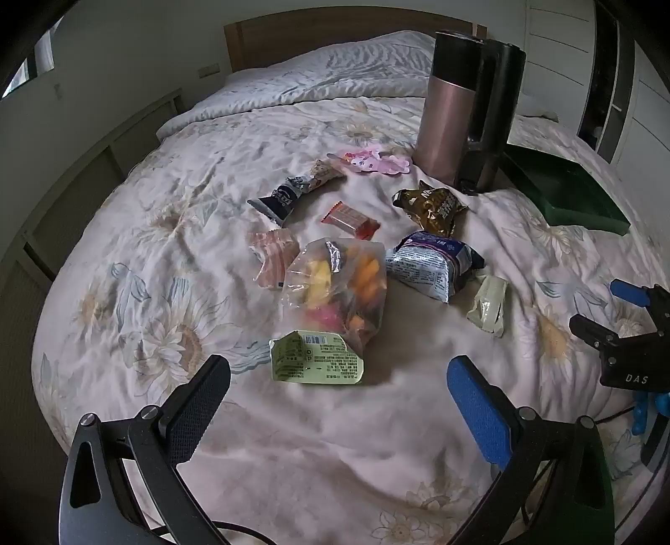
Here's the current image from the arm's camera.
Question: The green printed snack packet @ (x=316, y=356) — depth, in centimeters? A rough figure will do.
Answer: 17 cm

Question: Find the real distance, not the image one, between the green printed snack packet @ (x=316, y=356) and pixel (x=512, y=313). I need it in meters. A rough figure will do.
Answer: 0.18 m

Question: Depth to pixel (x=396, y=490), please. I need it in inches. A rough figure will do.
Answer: 5 in

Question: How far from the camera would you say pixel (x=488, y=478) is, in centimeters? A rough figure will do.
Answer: 13 cm

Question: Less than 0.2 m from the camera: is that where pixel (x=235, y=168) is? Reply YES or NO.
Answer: NO

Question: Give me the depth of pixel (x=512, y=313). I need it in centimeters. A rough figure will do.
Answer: 20 cm

